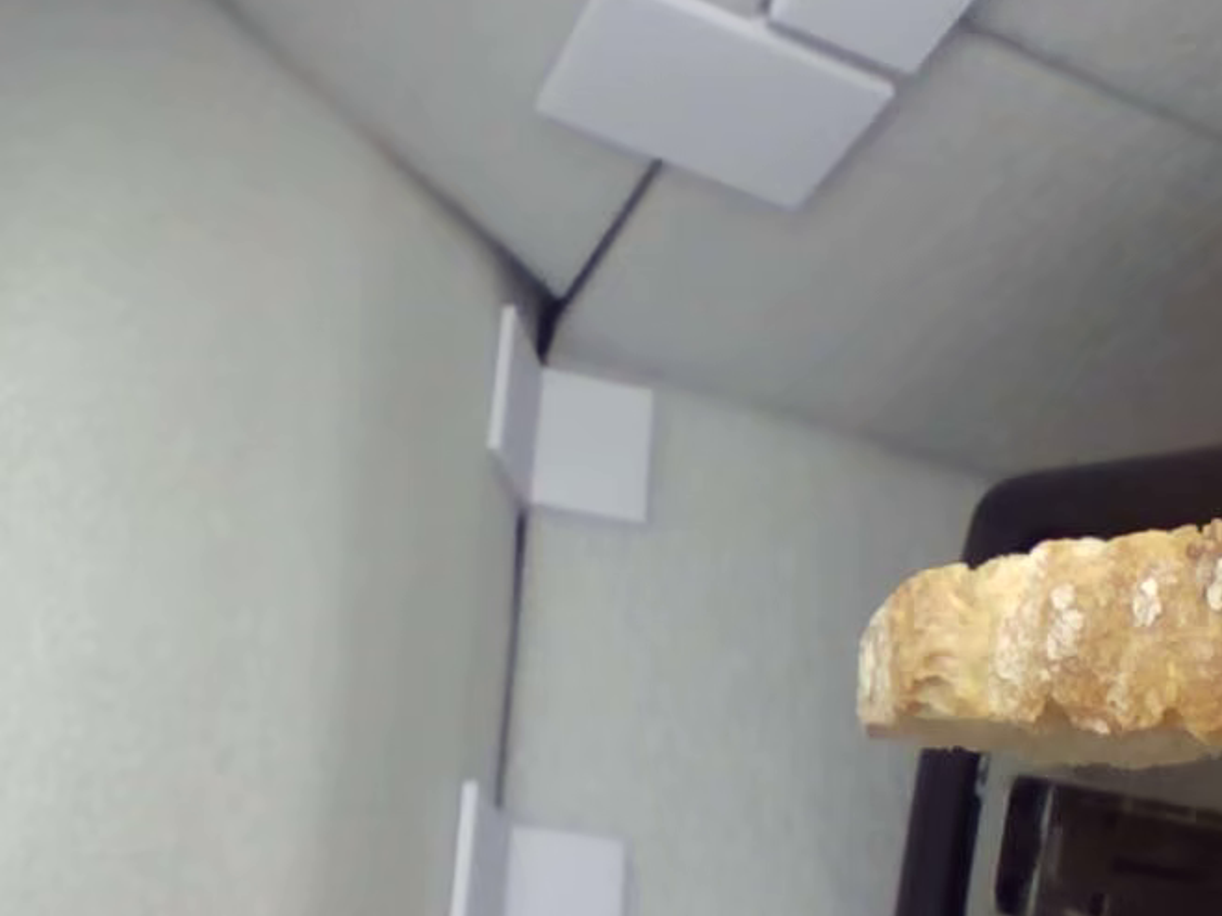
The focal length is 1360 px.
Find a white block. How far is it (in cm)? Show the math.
Pixel: (711, 95)
Edges: (570, 37), (851, 144)
Size in pixels = sqrt((851 - 570)^2 + (144 - 37)^2) = 301 px
Physical size: about 12.1 cm
Depth = focal length * physical size / size in pixels = 1360 * 12.1 / 301 = 54.7 cm
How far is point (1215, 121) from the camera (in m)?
0.54
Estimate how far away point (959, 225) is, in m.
0.61
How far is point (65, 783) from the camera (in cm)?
38.1
